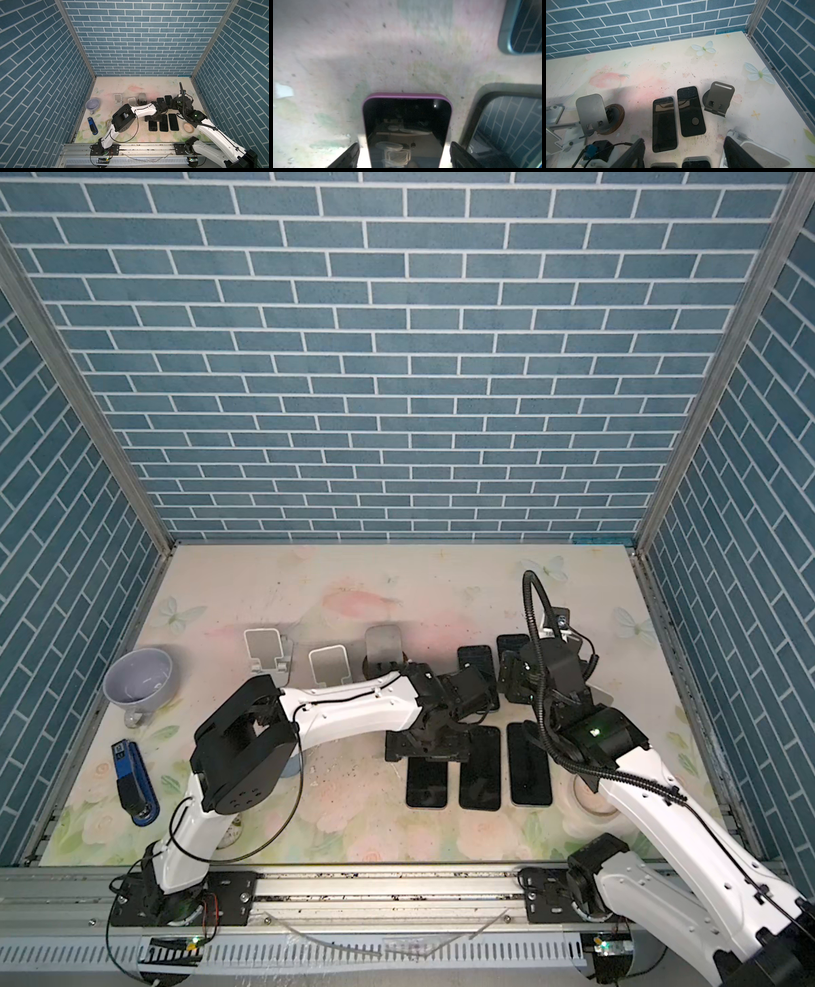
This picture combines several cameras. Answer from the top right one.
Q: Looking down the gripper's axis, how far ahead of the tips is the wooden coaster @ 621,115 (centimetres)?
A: approx. 18.2 cm
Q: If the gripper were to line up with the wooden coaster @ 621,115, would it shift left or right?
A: left
